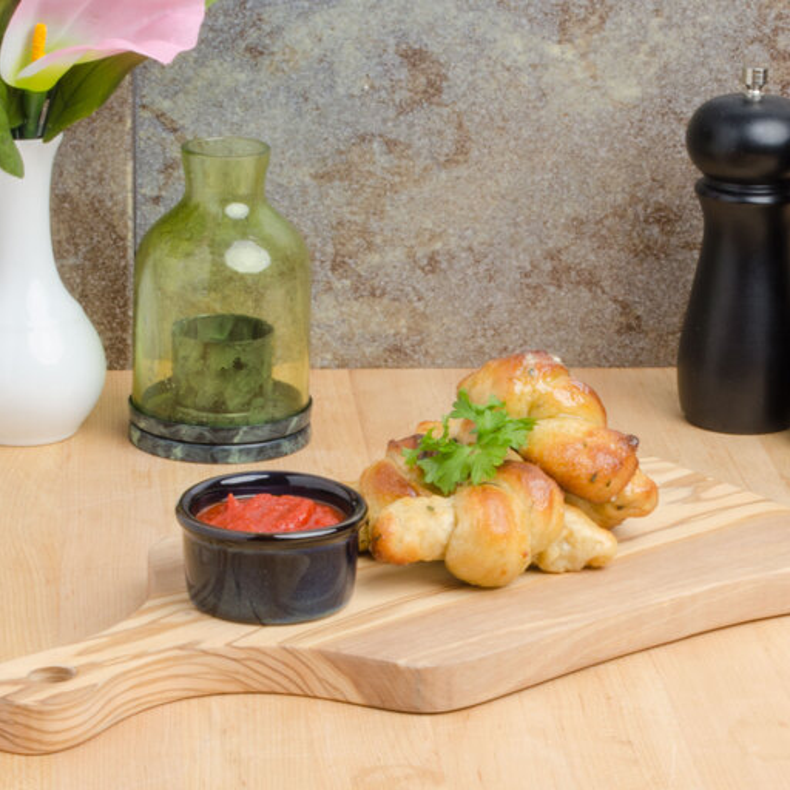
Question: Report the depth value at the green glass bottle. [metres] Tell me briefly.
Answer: The depth is 1.44 meters.

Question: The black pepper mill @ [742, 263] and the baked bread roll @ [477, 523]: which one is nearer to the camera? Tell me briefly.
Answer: The baked bread roll is nearer the lens.

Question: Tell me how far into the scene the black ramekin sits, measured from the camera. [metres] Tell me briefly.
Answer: 1.16 meters, roughly.

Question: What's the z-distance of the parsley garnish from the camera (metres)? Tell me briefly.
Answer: Around 1.22 meters.

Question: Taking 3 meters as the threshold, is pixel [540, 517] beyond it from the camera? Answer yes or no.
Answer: no

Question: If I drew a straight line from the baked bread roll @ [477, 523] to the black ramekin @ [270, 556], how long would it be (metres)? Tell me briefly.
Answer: Estimated: 0.10 meters.

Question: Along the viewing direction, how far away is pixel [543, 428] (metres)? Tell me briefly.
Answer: Around 1.24 meters.

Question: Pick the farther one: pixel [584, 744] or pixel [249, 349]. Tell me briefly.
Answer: Pixel [249, 349], it's more distant.

